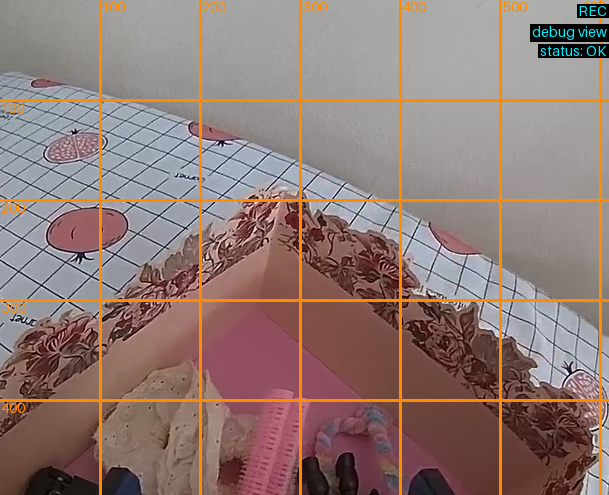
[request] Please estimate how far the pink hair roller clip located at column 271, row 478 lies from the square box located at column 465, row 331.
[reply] 12.4 cm
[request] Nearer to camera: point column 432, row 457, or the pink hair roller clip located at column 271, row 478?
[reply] The pink hair roller clip located at column 271, row 478
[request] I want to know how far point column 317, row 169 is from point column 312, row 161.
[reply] 1.3 cm
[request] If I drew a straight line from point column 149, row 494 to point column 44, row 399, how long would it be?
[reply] 7.5 cm
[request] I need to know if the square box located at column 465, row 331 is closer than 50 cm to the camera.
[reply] Yes
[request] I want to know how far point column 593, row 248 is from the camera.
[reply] 39.3 cm
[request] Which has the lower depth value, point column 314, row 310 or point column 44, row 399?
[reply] Point column 44, row 399
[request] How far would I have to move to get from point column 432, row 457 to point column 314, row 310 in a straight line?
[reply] 12.2 cm
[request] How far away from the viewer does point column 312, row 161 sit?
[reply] 49.2 cm
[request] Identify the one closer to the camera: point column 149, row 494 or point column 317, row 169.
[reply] Point column 149, row 494
